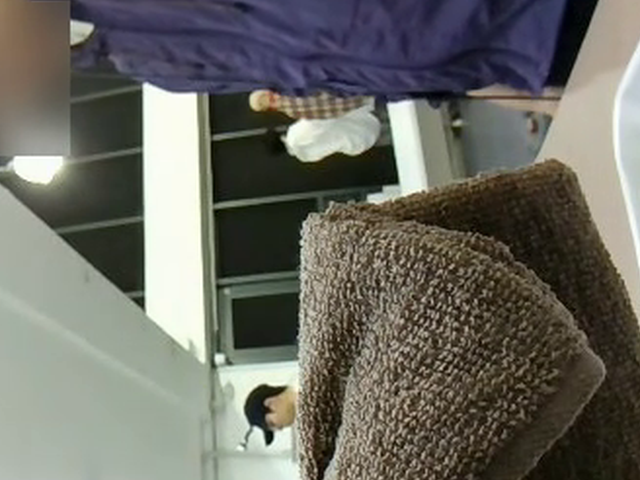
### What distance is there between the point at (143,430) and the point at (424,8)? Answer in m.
4.291 m

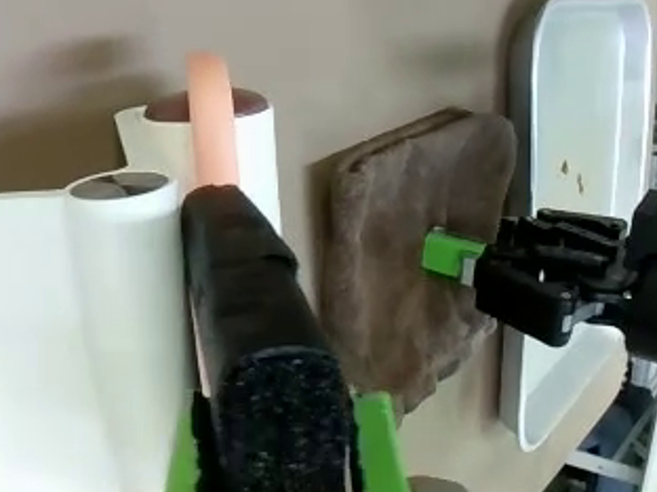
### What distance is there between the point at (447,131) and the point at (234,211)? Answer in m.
0.263 m

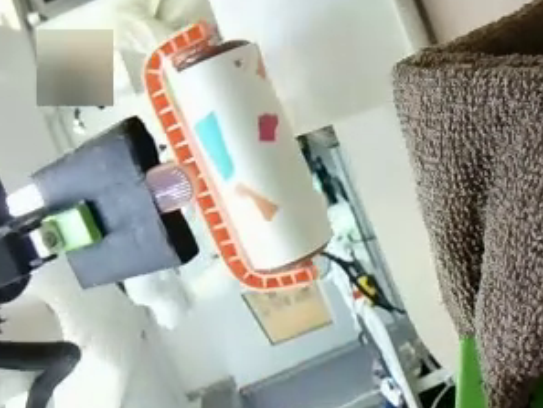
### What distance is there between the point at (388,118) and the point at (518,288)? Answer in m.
0.365 m

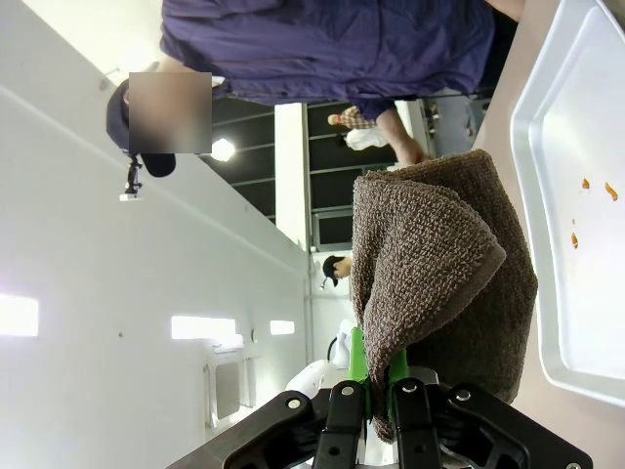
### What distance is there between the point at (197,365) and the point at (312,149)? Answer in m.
5.503 m

